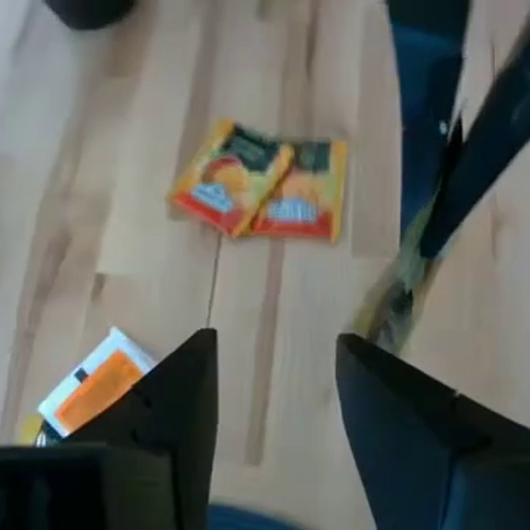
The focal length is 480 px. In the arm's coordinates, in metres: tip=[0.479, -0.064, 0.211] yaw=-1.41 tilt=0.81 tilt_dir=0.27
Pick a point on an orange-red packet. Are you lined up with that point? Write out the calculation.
Orange-red packet: pixel (237, 170)
Spot straight below the gripper: (296, 442)
Gap right in the image ≈ -0.033 m
Gap up in the image ≈ 0.186 m
Image right, in the arm's axes = (cos(yaw), sin(yaw)) = (cos(-1.41), sin(-1.41)) = (0.160, -0.987)
Image up, in the arm's axes = (-sin(yaw), cos(yaw)) = (0.987, 0.160)
Move = gap right * image right + gap up * image up = -0.033 * (0.160, -0.987) + 0.186 * (0.987, 0.160) = (0.178, 0.062) m
Target = tip + move = (0.479, -0.064) + (0.178, 0.062) = (0.657, -0.002) m
Length of the move = sqrt(0.178^2 + 0.062^2) = 0.188 m
Lined up (within 0.02 m)? 0.188 >= 0.02, so no
